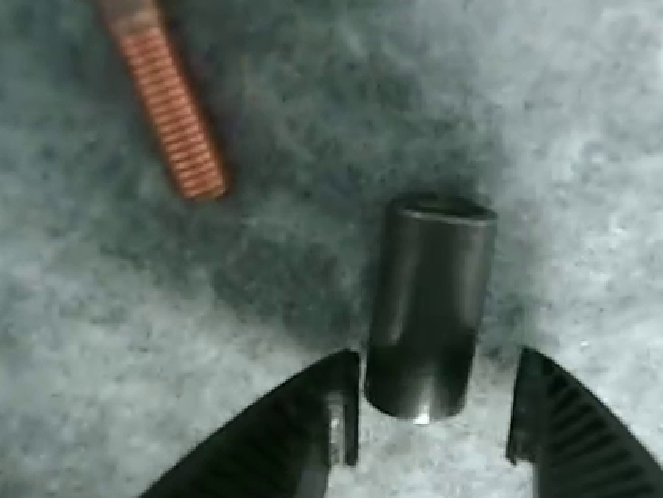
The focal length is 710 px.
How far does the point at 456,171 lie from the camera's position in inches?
4.57

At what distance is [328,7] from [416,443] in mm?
77

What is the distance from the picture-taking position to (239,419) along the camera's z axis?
10.4cm

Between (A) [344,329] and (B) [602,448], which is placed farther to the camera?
(A) [344,329]

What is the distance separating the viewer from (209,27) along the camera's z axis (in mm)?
113

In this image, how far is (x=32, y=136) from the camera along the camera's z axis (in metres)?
0.119

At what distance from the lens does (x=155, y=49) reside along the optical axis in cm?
10.9

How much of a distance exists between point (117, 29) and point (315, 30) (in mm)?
29

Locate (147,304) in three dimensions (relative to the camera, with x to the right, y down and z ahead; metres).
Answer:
(-0.031, 0.009, 0.126)

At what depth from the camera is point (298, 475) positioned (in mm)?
99

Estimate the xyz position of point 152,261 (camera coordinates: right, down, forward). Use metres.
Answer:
(-0.030, 0.002, 0.124)

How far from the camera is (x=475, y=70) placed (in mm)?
112

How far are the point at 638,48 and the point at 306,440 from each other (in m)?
0.080

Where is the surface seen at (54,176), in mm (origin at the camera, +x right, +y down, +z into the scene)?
(-44, -12, 121)

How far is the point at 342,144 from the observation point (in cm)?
11.6

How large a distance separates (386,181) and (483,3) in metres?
0.032

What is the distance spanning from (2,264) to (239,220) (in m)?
0.039

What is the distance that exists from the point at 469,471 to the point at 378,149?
0.061 m

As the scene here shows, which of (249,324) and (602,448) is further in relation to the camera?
(249,324)

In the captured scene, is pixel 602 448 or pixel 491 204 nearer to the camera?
pixel 602 448

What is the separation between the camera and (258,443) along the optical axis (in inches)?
3.98
